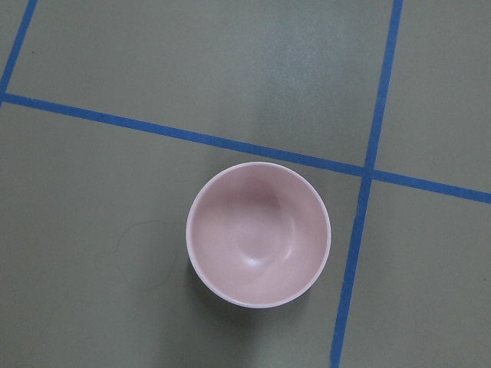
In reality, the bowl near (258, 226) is 4.7 in wide.
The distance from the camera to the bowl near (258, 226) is 14.0 in.
